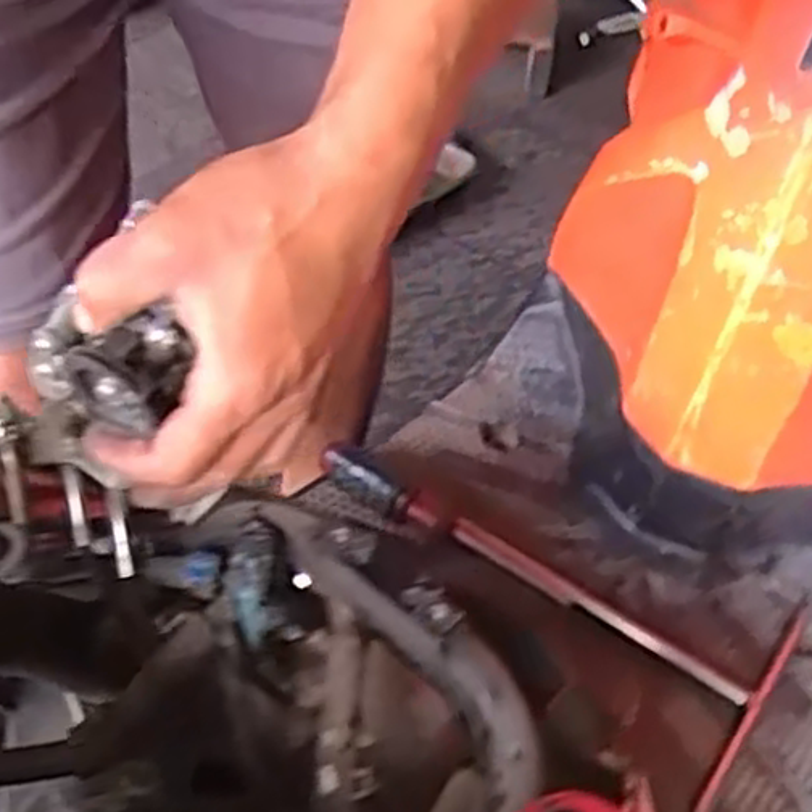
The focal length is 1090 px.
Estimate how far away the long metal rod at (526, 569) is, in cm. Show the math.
Edge pixels: (324, 459), (736, 705)
Physical span ~ 31.4 cm
Apparent span = sqrt((736 - 324)**2 + (705 - 459)**2) = 480 px
Distance = focal length * physical span / apparent span = 1090 * 31.4 / 480 = 71.3 cm
